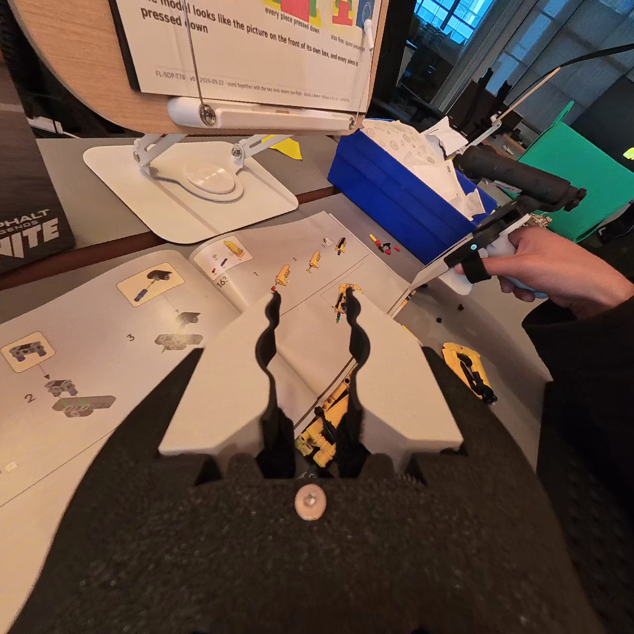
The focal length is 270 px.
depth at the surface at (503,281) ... 33.9 cm
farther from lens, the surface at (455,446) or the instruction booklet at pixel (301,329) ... the instruction booklet at pixel (301,329)
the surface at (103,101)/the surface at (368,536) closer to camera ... the surface at (368,536)
